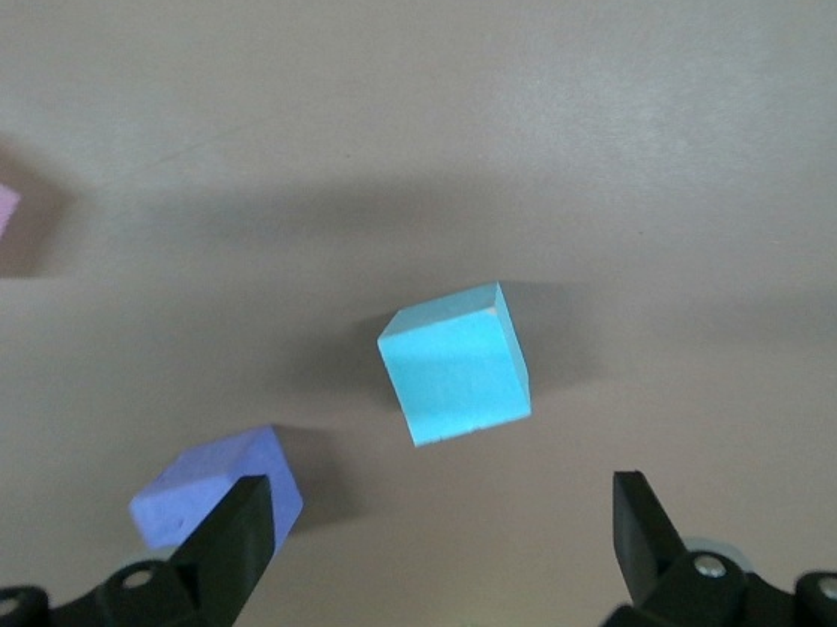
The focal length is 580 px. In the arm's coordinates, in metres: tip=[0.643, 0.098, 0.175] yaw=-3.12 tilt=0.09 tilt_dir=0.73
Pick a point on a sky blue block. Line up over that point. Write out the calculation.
Sky blue block: pixel (454, 365)
Spot straight below the gripper: (474, 349)
Error right in the image: about -0.010 m
Error up in the image: about -0.009 m
Image right, in the arm's axes = (cos(yaw), sin(yaw)) = (cos(-3.12), sin(-3.12)) = (-1.000, -0.022)
Image up, in the arm's axes = (-sin(yaw), cos(yaw)) = (0.022, -1.000)
Move = error right * image right + error up * image up = -0.010 * (-1.000, -0.022) + (-0.009) * (0.022, -1.000) = (0.010, 0.009) m
Target = tip + move = (0.643, 0.098) + (0.010, 0.009) = (0.653, 0.107) m
Length of the move = sqrt(0.010^2 + 0.009^2) = 0.013 m
Already lined up (within 0.02 m)? 0.013 < 0.02, so yes
